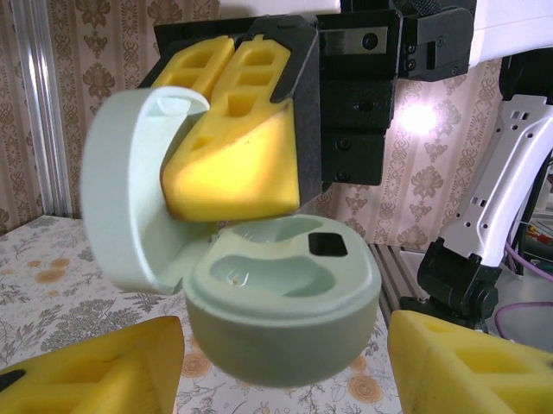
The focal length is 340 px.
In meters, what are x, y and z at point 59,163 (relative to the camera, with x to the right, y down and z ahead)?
(-0.491, -0.098, 0.743)

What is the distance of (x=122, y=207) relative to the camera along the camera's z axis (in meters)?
0.059

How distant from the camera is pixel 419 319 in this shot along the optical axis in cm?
8.1

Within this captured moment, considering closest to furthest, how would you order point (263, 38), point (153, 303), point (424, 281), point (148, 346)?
point (148, 346) < point (263, 38) < point (424, 281) < point (153, 303)

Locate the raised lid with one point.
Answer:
(130, 198)

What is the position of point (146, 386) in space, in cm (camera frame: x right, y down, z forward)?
(-2.8, 3.7, 6.9)

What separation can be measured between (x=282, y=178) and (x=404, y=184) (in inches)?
26.65

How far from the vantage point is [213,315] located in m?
0.056

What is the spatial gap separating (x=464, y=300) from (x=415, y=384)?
37.3 cm

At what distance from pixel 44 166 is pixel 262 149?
0.825 meters

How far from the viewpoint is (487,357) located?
68 millimetres

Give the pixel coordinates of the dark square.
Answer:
[327, 244]

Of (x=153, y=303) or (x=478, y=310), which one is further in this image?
(x=153, y=303)

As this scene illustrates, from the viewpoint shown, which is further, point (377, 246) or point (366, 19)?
point (377, 246)

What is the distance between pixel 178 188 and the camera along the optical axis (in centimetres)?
7.8

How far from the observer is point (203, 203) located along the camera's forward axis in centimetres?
8.3

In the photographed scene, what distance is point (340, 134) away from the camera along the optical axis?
0.141 metres

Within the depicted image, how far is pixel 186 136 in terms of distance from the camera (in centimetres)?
8.6

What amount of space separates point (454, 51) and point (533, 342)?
0.500m

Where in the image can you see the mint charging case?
[285, 302]
